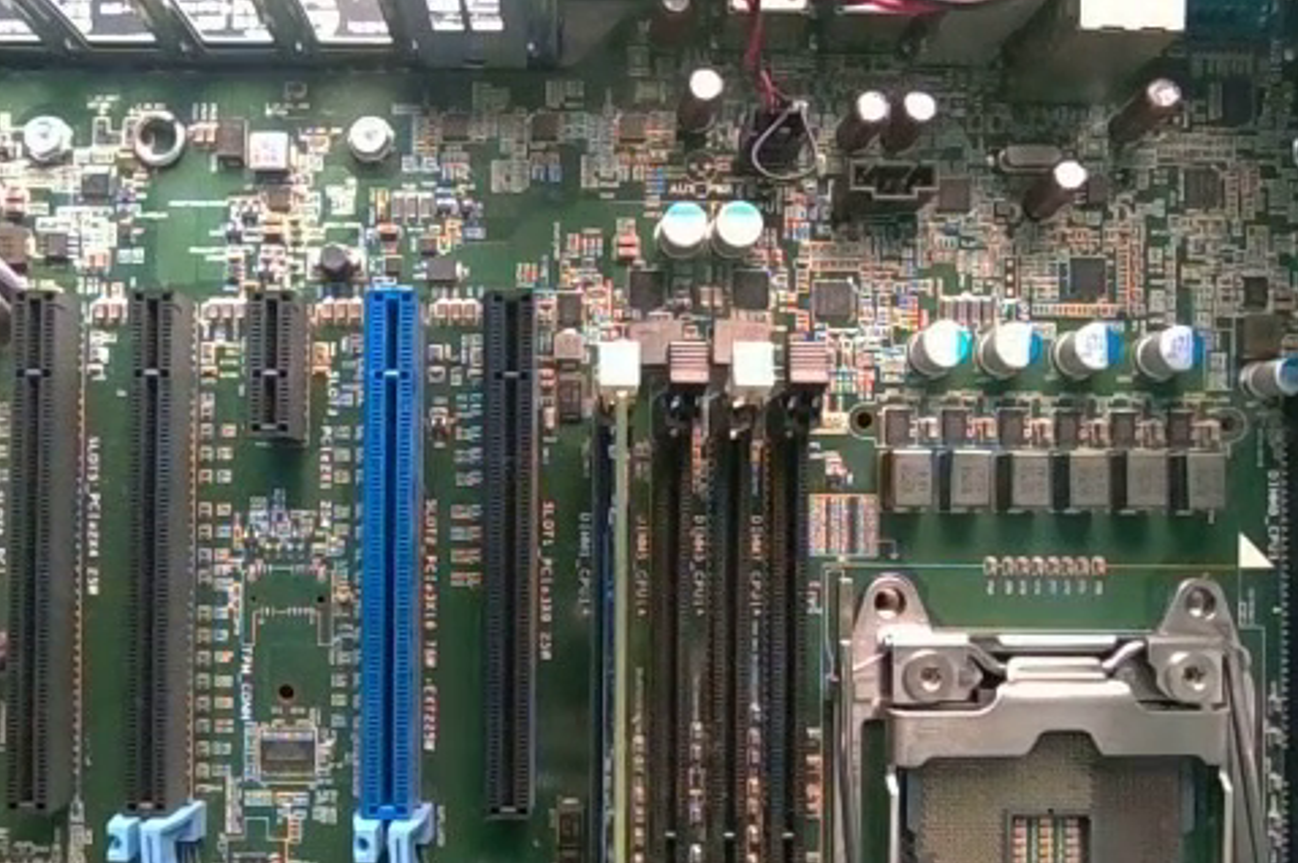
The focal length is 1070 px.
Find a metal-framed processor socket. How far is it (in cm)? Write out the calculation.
Position in the image: (1052, 856)
Edge pixels: (850, 857), (1260, 849)
Span in pixels = √((1260 − 850)² + (857 − 849)²) = 410 px
Actual span ≈ 7.4 cm
Distance from the camera = focal length × actual span ÷ span in pixels = 1070 × 7.4 ÷ 410 = 19.3 cm
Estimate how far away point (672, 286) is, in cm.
19.3
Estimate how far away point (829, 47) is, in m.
0.191
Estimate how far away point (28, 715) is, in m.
0.183
